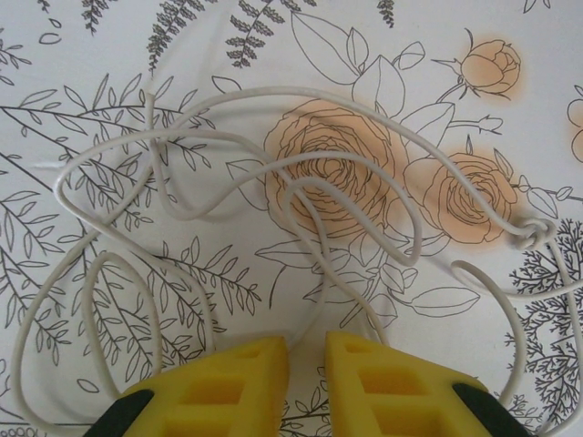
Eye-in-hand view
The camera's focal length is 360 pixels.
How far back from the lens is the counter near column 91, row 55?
Around 91 mm
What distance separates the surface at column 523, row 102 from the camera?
Around 105 mm
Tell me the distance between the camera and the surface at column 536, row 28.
Around 107 mm
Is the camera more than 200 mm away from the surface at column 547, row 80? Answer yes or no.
No
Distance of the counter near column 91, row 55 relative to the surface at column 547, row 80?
Around 130 mm
